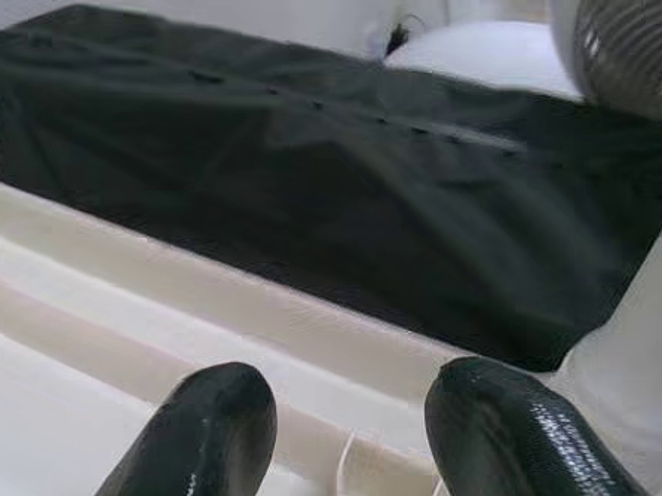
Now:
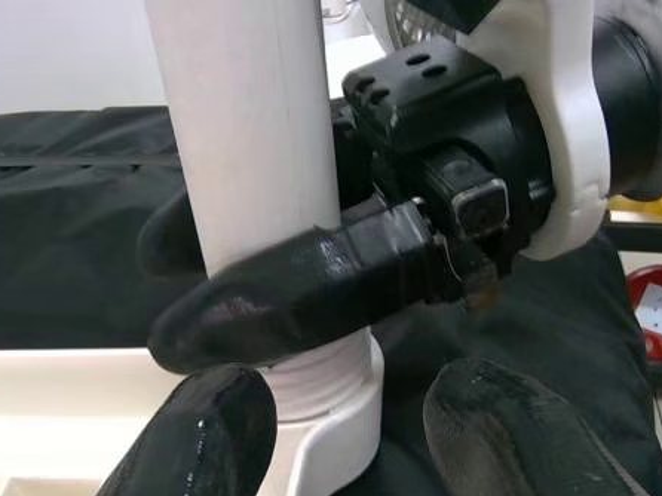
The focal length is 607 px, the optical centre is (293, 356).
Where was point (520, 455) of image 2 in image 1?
on the gripper
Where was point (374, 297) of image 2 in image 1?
moved
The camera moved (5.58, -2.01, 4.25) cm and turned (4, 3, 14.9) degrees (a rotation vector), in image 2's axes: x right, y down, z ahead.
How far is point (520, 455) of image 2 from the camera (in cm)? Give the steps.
In image 1: it moves with the camera, so can't triangulate
Depth ≈ 6.8 cm
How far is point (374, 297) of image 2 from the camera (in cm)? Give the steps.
In image 1: it moved, so can't triangulate
Depth ≈ 14.4 cm
